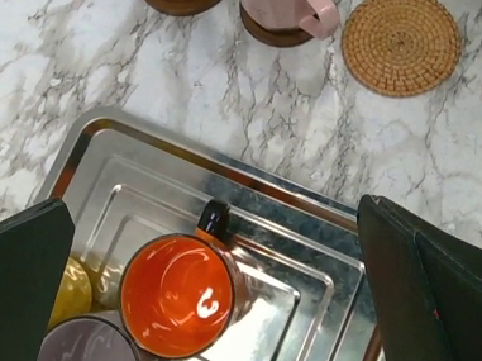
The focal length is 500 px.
To fit around the orange cup, the fingers should spread 9.3 cm.
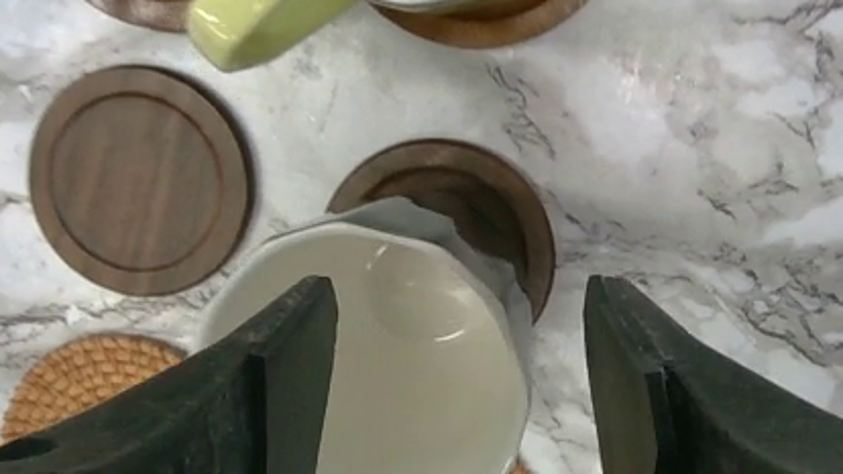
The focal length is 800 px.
To fit around the dark wooden coaster at 141,178, the fingers should spread 8.8 cm.
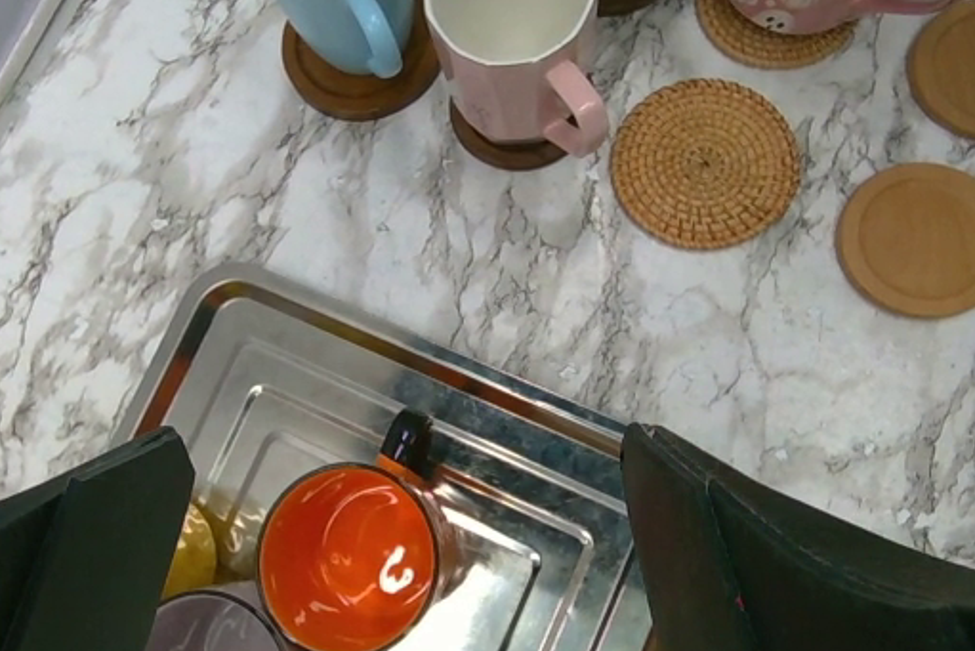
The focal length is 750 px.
To fit around the woven coaster at 706,168, the fingers should spread 10.8 cm.
